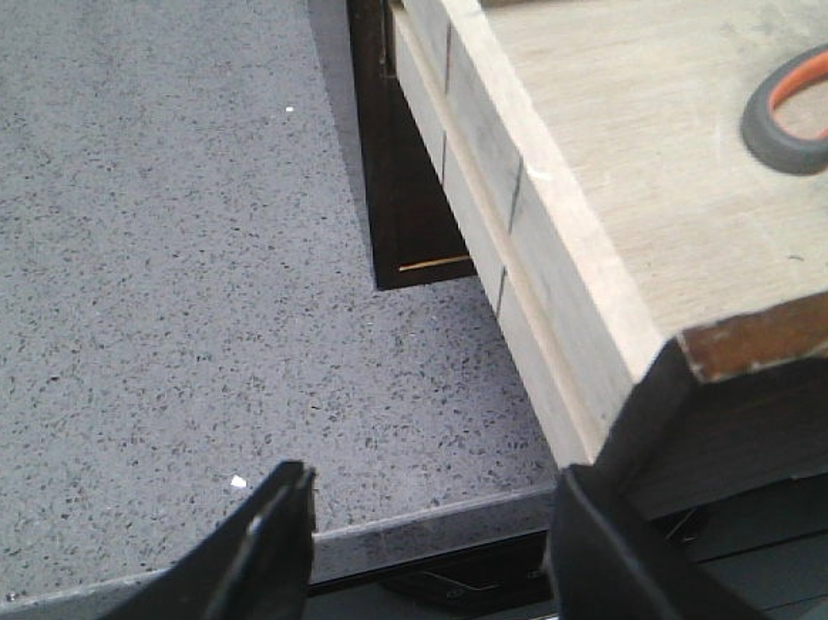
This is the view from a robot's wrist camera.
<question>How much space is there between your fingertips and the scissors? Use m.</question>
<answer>0.177m</answer>
